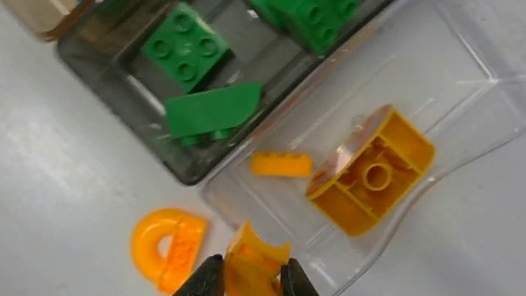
Does the orange arch lego at (169, 245) fit in 7.2 centimeters of space side to side? Answer yes or no.
Answer:
Yes
Checking: how far is the orange brick from my camera right now?
Answer:
23.2 centimeters
Along the viewing direction, how far away is the orange arch lego at (169, 245)?
Answer:
27.3 centimeters
Which of the two, the curved orange lego at (259, 285) or the small orange plate, is further from the camera?
Answer:
The small orange plate
